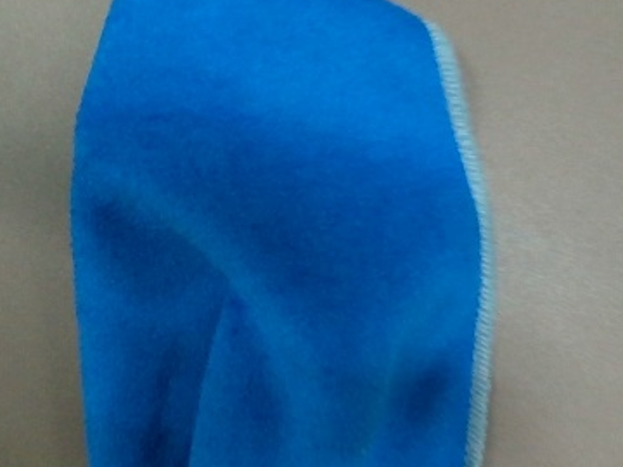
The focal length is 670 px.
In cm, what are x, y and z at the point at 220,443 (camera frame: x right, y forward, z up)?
(-2.8, 21.1, -6.5)

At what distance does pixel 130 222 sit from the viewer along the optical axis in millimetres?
221

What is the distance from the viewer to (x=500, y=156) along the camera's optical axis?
23.0 centimetres

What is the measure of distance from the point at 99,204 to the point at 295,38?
0.272ft

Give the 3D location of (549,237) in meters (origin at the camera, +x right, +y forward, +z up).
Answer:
(0.084, 0.229, -0.001)

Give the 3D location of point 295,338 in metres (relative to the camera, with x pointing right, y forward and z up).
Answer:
(-0.004, 0.197, -0.031)

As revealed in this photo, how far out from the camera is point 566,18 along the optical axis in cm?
22.6

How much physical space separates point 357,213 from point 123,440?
108 mm

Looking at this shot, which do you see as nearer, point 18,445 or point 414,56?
point 414,56

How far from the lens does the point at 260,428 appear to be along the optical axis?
0.672 ft

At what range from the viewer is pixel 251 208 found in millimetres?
211

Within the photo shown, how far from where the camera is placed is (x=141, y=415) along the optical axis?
0.229 meters

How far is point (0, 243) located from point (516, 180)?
0.181m

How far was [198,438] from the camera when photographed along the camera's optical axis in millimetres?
215

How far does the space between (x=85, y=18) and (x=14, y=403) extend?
0.137 metres

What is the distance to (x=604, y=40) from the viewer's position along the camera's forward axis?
225 mm

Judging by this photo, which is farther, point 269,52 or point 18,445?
point 18,445

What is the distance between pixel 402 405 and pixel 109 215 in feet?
0.377

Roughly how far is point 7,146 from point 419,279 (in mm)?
149

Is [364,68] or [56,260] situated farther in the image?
[56,260]

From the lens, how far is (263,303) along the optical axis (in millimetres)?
199
